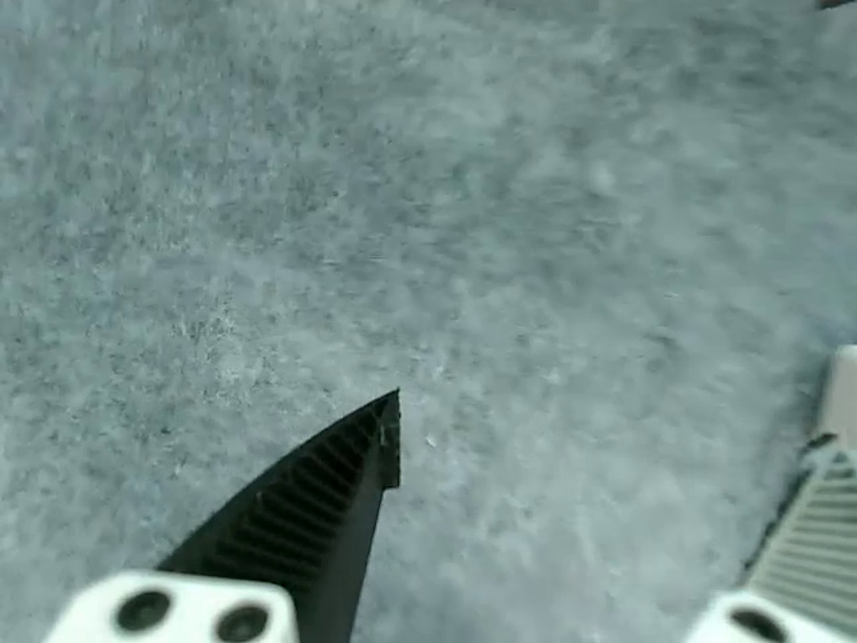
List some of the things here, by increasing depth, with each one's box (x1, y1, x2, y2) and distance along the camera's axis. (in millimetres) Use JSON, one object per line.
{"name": "white object", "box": [44, 571, 299, 643], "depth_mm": 72}
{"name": "white object", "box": [811, 346, 857, 449], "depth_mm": 153}

